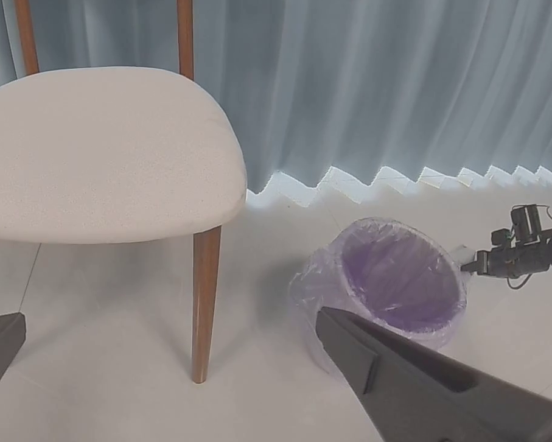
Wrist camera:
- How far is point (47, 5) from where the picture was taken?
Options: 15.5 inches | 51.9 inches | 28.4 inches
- 15.5 inches
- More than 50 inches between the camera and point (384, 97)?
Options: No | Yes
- No
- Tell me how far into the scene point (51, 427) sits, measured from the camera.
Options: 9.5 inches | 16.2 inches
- 16.2 inches
